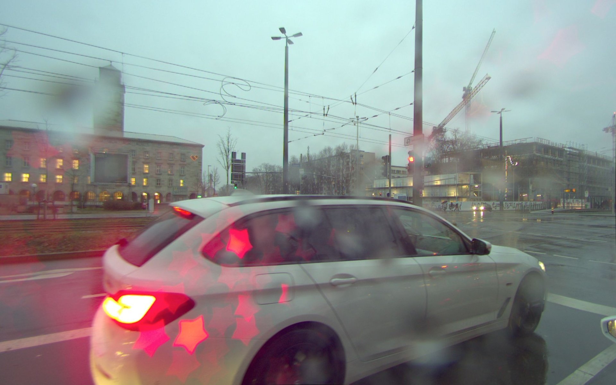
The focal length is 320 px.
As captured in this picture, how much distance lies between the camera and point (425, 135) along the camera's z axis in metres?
14.7

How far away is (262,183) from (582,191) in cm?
7828

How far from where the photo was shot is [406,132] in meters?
15.2

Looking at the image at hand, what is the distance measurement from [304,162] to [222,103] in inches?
857

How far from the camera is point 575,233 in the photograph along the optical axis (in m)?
12.4

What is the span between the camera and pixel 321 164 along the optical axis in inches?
942

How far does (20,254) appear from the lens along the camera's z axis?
6559 millimetres

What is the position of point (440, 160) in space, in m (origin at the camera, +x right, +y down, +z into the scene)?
(6.07, -1.53, 14.76)

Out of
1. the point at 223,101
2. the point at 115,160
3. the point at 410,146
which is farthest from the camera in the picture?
the point at 115,160

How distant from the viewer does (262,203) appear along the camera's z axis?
2.21m

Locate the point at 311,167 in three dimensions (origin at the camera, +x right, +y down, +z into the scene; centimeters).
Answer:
(8, -197, 2381)

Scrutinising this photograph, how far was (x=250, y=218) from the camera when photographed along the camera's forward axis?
218 centimetres

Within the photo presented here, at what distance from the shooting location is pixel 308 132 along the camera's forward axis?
23.6 metres

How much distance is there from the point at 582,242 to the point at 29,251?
15.2 meters

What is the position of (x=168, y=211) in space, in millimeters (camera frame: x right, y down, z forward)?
(-906, 102, 2017)

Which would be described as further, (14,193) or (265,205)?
(14,193)

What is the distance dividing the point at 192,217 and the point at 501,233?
345 cm

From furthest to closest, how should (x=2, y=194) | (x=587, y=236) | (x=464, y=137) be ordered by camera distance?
(x=2, y=194)
(x=464, y=137)
(x=587, y=236)

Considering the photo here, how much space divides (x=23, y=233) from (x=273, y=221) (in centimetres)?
1064

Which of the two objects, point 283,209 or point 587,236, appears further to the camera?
point 587,236

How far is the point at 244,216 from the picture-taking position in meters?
2.17

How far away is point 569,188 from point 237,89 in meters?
69.8

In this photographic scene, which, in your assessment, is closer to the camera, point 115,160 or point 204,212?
point 204,212
